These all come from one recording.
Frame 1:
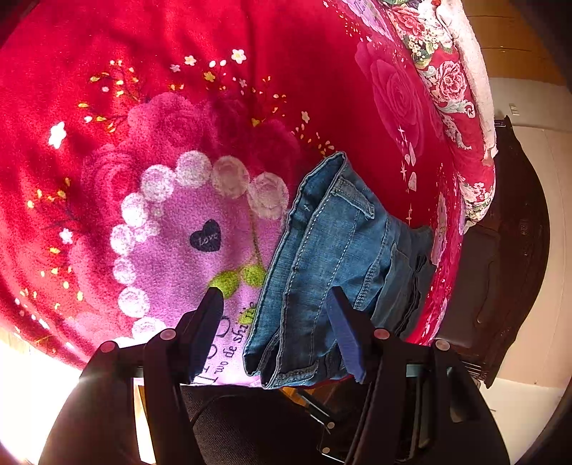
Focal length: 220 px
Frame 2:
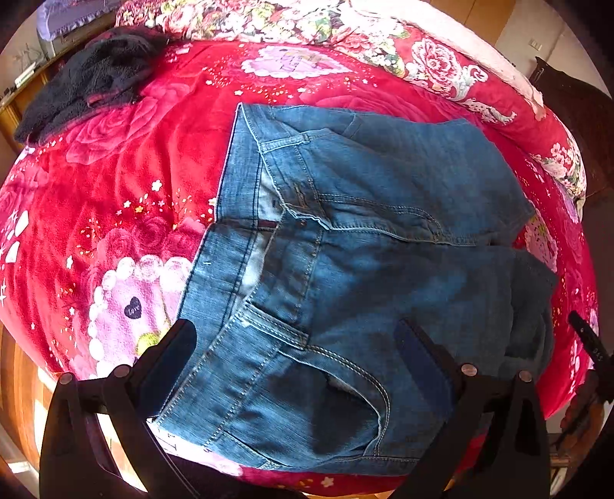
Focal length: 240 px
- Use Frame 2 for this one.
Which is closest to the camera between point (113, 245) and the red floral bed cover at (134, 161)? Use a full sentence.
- Of the red floral bed cover at (134, 161) and point (113, 245), the one nearer the lens is point (113, 245).
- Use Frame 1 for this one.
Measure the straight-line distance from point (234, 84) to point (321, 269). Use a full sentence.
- Measured in 3D, the distance from point (234, 84) to point (321, 269) is 130 mm.
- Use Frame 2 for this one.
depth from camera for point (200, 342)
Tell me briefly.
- Point (200, 342) appears at a camera distance of 142 mm.
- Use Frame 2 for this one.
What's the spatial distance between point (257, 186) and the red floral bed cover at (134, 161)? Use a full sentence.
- Between point (257, 186) and the red floral bed cover at (134, 161), the distance is 159 mm.
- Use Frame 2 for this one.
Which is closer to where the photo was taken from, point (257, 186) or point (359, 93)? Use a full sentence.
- In the comparison between point (257, 186) and point (359, 93), the closer to the camera is point (257, 186).
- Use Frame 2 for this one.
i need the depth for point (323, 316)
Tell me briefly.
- In camera coordinates, point (323, 316) has a depth of 165 mm.
